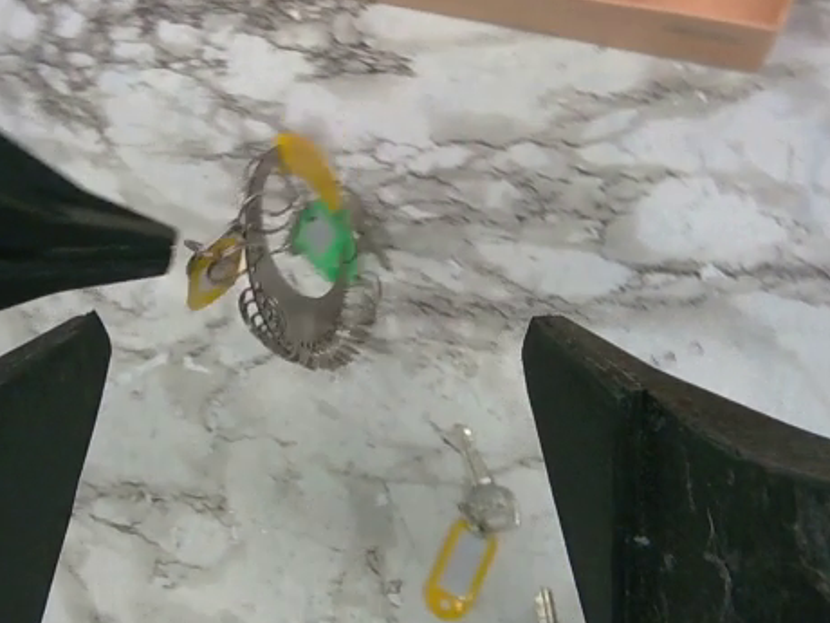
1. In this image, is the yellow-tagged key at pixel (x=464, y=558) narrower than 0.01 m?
no
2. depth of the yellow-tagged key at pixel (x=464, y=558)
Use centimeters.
approximately 33.8 cm
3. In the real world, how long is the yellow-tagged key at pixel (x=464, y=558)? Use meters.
approximately 0.043 m
